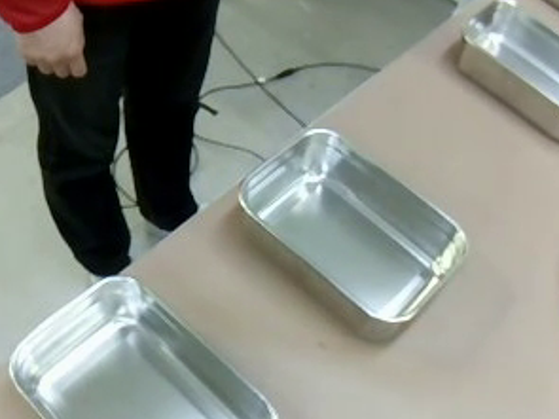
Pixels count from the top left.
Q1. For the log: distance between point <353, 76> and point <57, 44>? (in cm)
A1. 136.8 centimeters

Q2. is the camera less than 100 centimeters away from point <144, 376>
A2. Yes

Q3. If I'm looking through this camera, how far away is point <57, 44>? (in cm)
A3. 79.6 centimeters

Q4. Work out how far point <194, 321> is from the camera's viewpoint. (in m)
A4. 0.567 meters

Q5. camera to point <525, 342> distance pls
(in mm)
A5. 597 millimeters

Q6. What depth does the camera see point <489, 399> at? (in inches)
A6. 22.0 inches

